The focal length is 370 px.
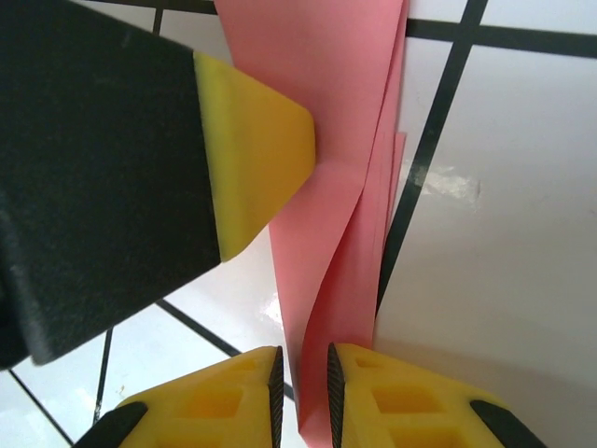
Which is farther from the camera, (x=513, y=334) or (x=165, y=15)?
(x=165, y=15)

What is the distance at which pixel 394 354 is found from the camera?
0.09 m

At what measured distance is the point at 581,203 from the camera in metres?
0.07

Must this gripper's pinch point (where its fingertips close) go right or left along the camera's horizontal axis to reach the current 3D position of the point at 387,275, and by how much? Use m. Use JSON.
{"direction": "right", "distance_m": 0.020}

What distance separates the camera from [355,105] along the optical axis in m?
0.09

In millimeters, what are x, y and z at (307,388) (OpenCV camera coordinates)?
(3, 45, 103)

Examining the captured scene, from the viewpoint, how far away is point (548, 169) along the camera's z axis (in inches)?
2.79

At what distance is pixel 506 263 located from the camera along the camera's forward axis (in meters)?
0.08

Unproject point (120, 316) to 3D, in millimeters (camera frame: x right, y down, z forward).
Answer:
(-30, 15, 62)

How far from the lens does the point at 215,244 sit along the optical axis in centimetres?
6.5

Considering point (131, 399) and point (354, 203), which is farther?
point (354, 203)

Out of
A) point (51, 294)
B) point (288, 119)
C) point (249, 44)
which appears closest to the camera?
point (51, 294)

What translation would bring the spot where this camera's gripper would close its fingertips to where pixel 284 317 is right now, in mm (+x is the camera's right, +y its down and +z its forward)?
(-6, -9, 12)

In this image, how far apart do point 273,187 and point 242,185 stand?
0.01 metres

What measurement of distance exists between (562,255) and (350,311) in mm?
47

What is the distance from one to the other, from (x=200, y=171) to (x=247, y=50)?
0.195 ft

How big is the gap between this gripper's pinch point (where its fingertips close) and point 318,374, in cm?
1.1

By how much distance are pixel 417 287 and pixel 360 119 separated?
42mm

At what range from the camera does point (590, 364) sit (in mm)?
70

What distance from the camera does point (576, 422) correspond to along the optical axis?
0.07 m

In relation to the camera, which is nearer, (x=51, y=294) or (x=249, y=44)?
(x=51, y=294)

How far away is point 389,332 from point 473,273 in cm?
2.5

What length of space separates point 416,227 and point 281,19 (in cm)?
6.5

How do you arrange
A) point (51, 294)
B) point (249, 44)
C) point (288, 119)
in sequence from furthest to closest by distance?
point (249, 44), point (288, 119), point (51, 294)

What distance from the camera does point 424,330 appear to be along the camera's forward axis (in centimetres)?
8.6

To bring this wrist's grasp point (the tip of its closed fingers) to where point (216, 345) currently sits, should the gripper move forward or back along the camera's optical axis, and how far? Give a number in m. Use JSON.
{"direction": "forward", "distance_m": 0.029}

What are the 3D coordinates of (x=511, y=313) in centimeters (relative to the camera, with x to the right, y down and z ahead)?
(4.5, 1.8, 7.6)
